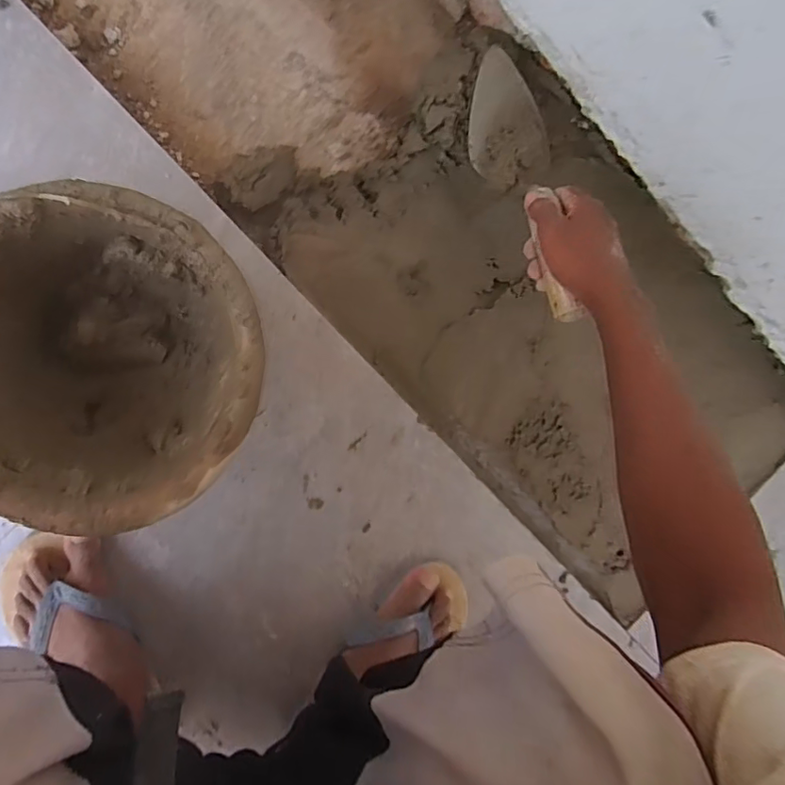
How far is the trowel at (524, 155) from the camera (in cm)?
53.5
